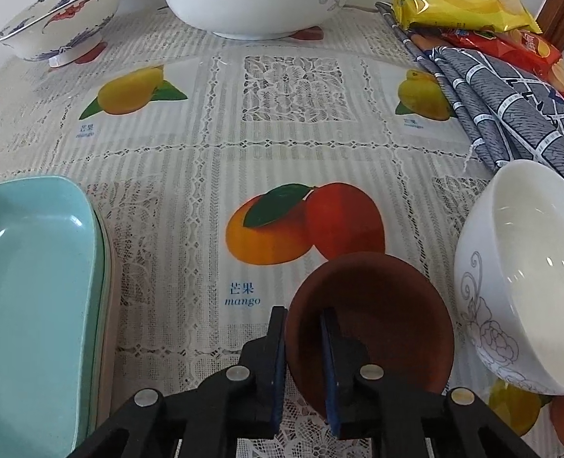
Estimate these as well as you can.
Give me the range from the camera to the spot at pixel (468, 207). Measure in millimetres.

~172 millimetres

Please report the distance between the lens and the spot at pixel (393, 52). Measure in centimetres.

~26.1 centimetres

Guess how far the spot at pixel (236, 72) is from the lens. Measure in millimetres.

~215 millimetres

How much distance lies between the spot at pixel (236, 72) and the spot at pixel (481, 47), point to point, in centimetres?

~30.6 centimetres

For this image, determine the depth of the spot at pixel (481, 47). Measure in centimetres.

~26.0 centimetres

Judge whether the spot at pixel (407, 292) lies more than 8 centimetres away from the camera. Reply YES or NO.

YES

